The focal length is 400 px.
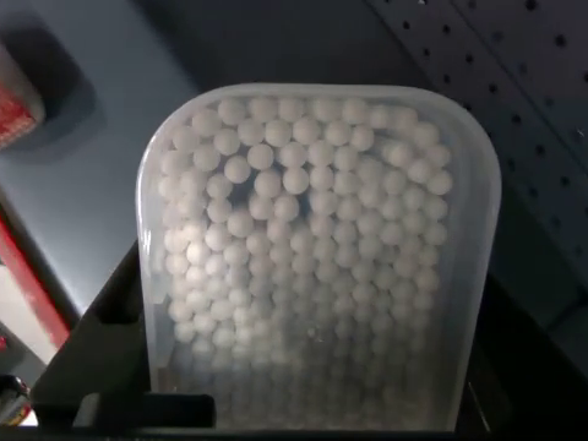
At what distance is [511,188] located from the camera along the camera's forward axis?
289 mm

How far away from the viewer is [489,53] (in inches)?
9.91

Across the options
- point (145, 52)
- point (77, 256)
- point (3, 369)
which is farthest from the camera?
point (3, 369)

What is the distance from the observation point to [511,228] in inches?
11.28

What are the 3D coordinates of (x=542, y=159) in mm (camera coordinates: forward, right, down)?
(262, 149, -37)

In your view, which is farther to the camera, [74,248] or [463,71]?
[463,71]

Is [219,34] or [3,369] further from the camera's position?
[3,369]

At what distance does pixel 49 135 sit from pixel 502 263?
302 mm

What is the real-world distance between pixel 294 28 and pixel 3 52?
0.585ft

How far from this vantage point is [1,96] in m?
0.193

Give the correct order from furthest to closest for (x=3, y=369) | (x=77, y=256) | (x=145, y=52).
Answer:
(x=3, y=369) → (x=145, y=52) → (x=77, y=256)

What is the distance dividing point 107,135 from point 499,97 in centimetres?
24.3

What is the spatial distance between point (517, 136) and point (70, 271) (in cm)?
28.0

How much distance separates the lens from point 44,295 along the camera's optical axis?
216mm

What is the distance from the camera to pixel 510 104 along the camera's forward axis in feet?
0.850

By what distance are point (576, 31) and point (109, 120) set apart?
0.258 meters

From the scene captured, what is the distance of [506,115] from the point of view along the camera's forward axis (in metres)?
0.264

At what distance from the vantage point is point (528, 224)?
0.288 metres

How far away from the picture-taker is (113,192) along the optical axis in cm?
23.0

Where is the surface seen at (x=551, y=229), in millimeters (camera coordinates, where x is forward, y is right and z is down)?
(282, 167, 6)

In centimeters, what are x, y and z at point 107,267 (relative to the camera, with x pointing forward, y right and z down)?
(22.0, -10.7, 2.7)

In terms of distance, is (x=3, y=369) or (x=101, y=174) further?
(x=3, y=369)

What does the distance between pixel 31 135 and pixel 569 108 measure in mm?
308
